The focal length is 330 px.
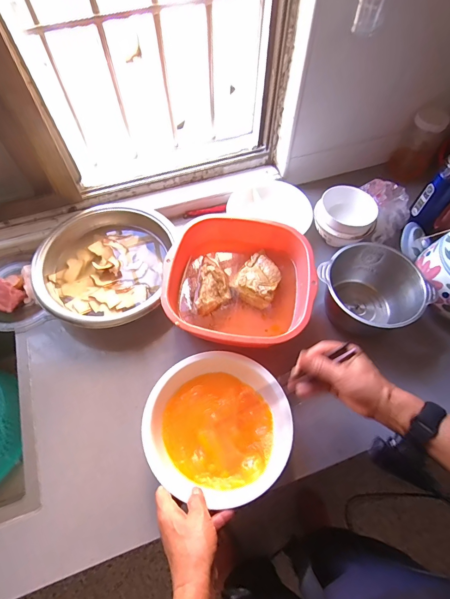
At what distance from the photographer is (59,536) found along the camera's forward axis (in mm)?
491

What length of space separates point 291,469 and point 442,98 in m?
0.832

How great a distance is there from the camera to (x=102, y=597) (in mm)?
1041

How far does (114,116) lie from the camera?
28.64 inches

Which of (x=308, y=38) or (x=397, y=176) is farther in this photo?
(x=397, y=176)

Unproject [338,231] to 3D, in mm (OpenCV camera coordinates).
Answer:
(232, -138, 676)

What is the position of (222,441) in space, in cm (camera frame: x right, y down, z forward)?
(-0.3, 22.1, 51.2)

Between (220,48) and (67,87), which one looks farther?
(220,48)

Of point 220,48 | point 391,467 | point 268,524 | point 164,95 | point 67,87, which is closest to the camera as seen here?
point 391,467

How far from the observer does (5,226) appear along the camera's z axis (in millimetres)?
705

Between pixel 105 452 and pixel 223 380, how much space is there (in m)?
0.228

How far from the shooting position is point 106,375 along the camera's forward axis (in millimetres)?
602

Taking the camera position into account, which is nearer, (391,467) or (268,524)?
(391,467)

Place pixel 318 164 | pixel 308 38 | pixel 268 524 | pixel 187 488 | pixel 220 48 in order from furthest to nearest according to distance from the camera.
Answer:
pixel 268 524 > pixel 220 48 > pixel 318 164 > pixel 308 38 > pixel 187 488

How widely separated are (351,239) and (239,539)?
106.7 centimetres

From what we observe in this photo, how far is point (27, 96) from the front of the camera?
0.519 meters

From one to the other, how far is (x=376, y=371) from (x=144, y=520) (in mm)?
410

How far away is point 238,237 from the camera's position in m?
0.675

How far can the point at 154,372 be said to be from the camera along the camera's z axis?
601mm

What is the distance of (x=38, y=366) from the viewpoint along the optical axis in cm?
61.3

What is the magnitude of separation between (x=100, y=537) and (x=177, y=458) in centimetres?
15.8

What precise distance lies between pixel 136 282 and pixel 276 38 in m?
0.534

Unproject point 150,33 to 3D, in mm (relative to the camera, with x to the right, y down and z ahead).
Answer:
(-140, -498, 620)
